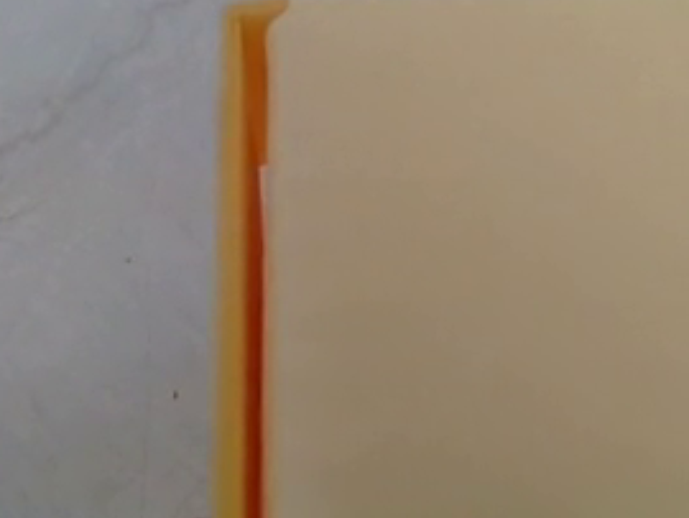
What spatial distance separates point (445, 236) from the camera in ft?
0.17

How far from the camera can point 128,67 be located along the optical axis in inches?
7.14

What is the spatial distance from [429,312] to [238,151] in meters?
0.01

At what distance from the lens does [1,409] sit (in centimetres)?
15.1

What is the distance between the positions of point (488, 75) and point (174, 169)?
12.2 cm

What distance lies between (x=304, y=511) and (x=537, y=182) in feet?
0.07

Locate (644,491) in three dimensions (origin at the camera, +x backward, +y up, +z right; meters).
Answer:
(-0.046, -0.010, 0.013)

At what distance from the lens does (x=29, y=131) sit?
0.573 ft

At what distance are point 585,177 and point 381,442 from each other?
18mm

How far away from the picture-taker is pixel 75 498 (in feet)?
0.47

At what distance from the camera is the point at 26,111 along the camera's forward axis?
17.7 centimetres

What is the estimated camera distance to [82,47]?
18.4 cm

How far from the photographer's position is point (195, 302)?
0.16 metres

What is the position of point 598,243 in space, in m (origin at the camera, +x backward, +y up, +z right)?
(-0.051, 0.001, 0.013)

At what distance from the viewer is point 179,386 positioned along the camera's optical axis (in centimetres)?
15.3

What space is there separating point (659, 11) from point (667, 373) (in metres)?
0.02

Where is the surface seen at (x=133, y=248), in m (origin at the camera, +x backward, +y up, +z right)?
(-0.164, 0.002, -0.035)

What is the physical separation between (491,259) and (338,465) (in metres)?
0.01
